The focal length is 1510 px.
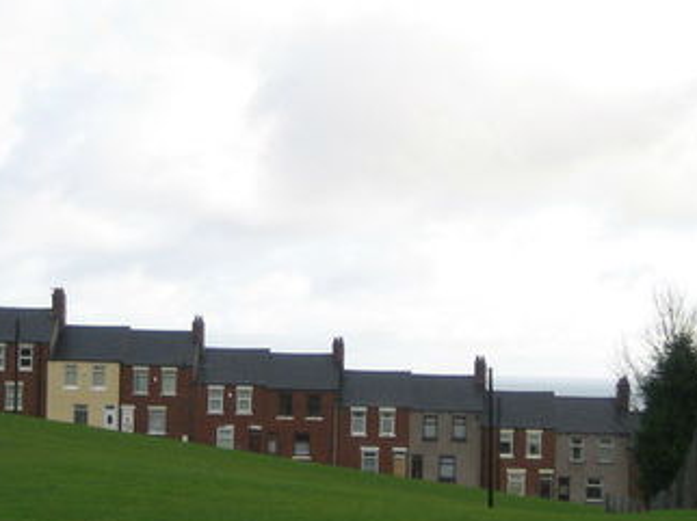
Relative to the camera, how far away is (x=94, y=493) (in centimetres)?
3143

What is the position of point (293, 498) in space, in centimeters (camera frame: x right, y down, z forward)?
(-135, 584, 3676)

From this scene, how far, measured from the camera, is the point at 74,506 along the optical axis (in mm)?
27662

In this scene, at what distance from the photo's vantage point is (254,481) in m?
45.4

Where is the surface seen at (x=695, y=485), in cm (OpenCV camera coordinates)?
(1031, 669, 4479)

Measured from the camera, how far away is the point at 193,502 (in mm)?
31081

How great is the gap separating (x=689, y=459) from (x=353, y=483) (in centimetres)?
1938

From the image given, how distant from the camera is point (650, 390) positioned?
199 ft

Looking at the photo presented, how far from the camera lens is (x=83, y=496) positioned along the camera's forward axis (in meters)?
30.6

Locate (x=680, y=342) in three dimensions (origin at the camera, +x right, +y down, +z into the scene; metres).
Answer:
(13.29, 3.30, 60.47)

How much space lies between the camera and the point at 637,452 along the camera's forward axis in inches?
2443

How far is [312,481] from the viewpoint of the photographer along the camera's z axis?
189ft

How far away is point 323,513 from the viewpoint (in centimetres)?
3083

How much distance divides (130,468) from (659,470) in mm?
24624
